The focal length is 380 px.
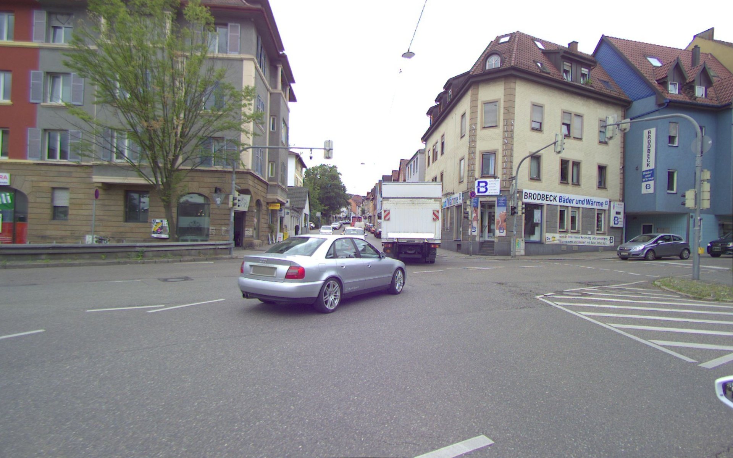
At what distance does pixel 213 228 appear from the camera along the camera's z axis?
22.4 m

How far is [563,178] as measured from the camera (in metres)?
26.6

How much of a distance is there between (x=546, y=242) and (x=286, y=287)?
941 inches

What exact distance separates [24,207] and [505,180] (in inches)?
1296

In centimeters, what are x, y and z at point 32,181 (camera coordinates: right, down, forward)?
(-1956, -278, 2181)

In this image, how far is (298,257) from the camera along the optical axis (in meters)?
6.38

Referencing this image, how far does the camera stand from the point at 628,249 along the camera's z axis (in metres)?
20.8

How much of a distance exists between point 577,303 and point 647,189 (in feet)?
82.6

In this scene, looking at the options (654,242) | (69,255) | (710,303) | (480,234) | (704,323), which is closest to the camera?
(704,323)

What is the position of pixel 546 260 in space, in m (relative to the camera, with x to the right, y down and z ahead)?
(8.56, 1.36, 18.16)

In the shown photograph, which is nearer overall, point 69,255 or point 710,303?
point 710,303

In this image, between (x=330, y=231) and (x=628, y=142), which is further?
(x=330, y=231)

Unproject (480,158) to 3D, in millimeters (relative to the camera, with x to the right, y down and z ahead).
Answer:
(7437, -4756, 25274)

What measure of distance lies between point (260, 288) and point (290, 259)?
66 centimetres

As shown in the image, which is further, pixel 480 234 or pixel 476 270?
pixel 480 234

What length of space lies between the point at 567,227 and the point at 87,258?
27561 millimetres

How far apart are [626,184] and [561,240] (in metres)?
7.63

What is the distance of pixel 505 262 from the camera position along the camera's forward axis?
1742cm

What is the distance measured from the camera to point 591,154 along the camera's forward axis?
27.7 m

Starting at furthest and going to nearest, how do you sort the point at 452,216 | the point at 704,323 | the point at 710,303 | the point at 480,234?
the point at 452,216 > the point at 480,234 > the point at 710,303 > the point at 704,323

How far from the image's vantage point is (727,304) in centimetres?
816

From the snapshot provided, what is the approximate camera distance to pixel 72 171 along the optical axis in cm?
2188

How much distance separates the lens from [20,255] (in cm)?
1242
